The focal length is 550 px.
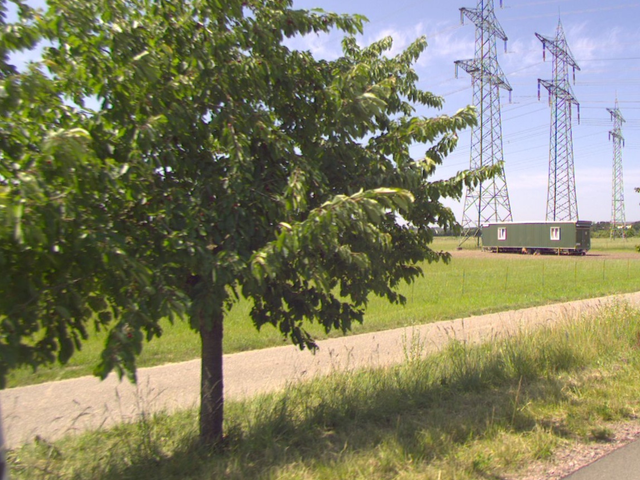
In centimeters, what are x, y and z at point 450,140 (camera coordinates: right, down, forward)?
(166, -122, 691)

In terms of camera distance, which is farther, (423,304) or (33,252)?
(423,304)

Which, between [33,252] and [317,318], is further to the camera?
[317,318]

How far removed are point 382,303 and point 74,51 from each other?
14.7 meters

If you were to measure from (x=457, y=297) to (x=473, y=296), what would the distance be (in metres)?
0.78

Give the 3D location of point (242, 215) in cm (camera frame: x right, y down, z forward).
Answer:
(-57, -18, 425)

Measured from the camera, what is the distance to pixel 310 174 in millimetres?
4350

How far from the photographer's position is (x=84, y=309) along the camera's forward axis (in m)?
4.27

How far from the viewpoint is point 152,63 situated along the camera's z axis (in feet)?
13.2

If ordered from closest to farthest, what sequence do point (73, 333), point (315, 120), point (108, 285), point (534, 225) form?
point (108, 285)
point (315, 120)
point (73, 333)
point (534, 225)

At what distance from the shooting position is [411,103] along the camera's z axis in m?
5.82

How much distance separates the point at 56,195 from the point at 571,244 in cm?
5669

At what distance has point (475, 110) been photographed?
4394 millimetres

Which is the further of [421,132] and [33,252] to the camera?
[421,132]

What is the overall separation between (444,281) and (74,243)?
78.2 feet

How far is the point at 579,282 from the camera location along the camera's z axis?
80.7 ft

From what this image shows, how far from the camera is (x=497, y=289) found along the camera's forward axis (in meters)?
22.8

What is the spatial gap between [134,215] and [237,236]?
0.92 meters

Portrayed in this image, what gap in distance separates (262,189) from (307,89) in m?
1.29

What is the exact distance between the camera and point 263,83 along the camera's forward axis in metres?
4.59

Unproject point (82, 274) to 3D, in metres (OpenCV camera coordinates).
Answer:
(-1.89, 0.26, 4.68)

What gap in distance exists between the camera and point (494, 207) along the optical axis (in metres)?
70.5

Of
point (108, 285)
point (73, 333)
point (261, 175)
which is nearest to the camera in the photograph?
point (108, 285)
